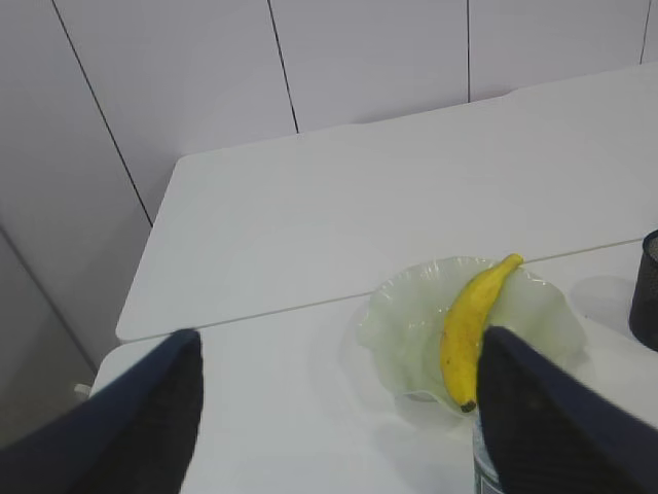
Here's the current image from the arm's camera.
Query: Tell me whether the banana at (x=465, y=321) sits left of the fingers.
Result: no
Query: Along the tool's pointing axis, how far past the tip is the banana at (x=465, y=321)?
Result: 36 cm
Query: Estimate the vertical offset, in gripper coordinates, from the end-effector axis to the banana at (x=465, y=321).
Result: 21 cm down
